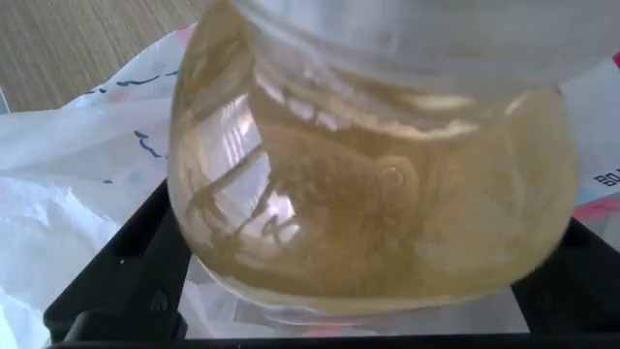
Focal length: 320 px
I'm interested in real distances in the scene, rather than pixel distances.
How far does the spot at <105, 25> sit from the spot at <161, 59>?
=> In the real scene, the spot at <161, 59> and the spot at <105, 25> are separated by 4.5 inches, point to point.
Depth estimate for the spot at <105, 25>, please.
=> Relative to the camera, the spot at <105, 25> sits at a depth of 9.1 inches.
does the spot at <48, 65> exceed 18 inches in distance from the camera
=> no
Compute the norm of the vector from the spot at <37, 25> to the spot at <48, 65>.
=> The spot at <37, 25> and the spot at <48, 65> are 1.6 inches apart.
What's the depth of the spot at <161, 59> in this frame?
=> The image puts the spot at <161, 59> at a depth of 6.3 inches.
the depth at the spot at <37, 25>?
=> From the lens, the spot at <37, 25> is about 9.0 inches away.
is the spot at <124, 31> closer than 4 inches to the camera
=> no
